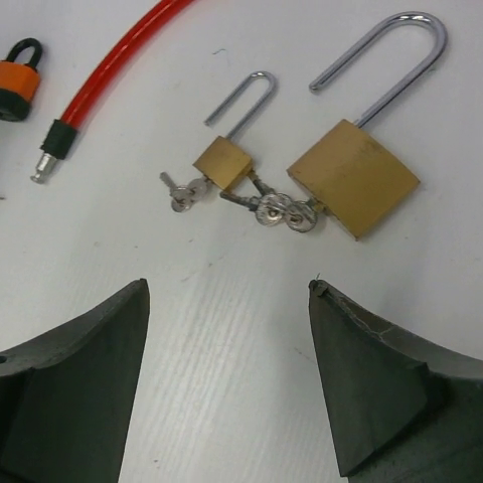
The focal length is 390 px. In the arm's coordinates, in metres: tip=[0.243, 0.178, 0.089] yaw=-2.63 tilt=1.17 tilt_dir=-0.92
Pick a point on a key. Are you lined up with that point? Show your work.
Key: pixel (180, 195)
Going straight down, the gripper lands at: (272, 307)
Gap right in the image ≈ -0.057 m
Gap up in the image ≈ 0.072 m
Image right, in the arm's axes = (cos(yaw), sin(yaw)) = (cos(-2.63), sin(-2.63)) = (-0.872, -0.490)
Image up, in the arm's axes = (-sin(yaw), cos(yaw)) = (0.490, -0.872)
Move = gap right × image right + gap up × image up = -0.057 × (-0.872, -0.490) + 0.072 × (0.490, -0.872) = (0.085, -0.035) m
Goal = tip + move = (0.243, 0.178) + (0.085, -0.035) = (0.328, 0.143) m
Distance to move = √(0.085² + (-0.035)²) = 0.092 m
Lined up (within 0.02 m)? 0.092 ≥ 0.02, so no
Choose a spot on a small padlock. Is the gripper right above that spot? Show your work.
Small padlock: pixel (4, 96)
Going straight down, the gripper lands at: (272, 307)
Gap right in the image ≈ -0.198 m
Gap up in the image ≈ 0.163 m
Image right, in the arm's axes = (cos(yaw), sin(yaw)) = (cos(-2.63), sin(-2.63)) = (-0.872, -0.490)
Image up, in the arm's axes = (-sin(yaw), cos(yaw)) = (0.490, -0.872)
Move = gap right × image right + gap up × image up = -0.198 × (-0.872, -0.490) + 0.163 × (0.490, -0.872) = (0.253, -0.045) m
Goal = tip + move = (0.243, 0.178) + (0.253, -0.045) = (0.496, 0.133) m
Distance to move = √(0.253² + (-0.045)²) = 0.257 m
Lined up (within 0.02 m)? 0.257 ≥ 0.02, so no
